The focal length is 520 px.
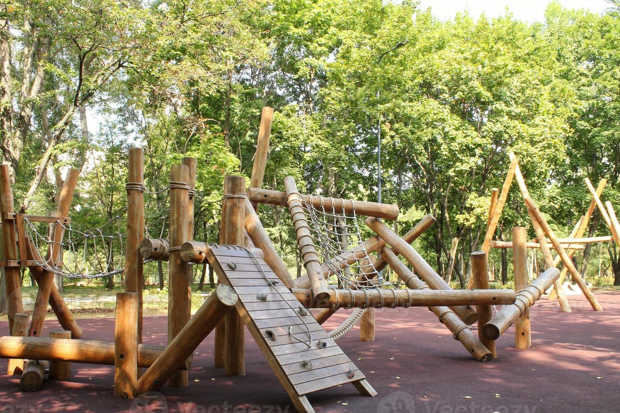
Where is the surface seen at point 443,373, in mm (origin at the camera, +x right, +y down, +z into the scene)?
(1482, 1854, 5798)

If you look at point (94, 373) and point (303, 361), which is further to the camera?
point (94, 373)

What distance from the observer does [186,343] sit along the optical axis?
4413 mm

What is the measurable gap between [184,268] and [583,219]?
12794 millimetres

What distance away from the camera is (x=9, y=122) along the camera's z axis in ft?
44.7

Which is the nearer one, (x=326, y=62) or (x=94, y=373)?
(x=94, y=373)

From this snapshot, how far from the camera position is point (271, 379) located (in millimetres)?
5517

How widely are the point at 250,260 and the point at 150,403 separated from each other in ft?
5.15

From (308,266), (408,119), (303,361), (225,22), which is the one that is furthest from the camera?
(408,119)

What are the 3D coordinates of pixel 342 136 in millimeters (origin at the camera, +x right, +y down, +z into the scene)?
(1259, -2718, 20283)

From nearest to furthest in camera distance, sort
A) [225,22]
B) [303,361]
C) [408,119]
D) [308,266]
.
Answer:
[303,361]
[308,266]
[225,22]
[408,119]

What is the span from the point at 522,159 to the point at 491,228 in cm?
876

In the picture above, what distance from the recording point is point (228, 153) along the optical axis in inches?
723

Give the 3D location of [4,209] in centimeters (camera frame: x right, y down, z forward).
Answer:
(-385, 4, 655)

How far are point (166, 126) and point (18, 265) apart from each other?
15279 millimetres

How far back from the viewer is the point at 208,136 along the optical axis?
18370 mm

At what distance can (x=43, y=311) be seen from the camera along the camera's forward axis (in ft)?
22.5

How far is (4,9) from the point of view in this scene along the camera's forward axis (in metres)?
12.4

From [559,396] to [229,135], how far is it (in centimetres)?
1758

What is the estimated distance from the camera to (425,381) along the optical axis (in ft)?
17.6

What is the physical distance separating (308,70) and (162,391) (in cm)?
1783

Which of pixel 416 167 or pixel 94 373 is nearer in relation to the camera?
pixel 94 373

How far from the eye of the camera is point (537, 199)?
74.5 ft
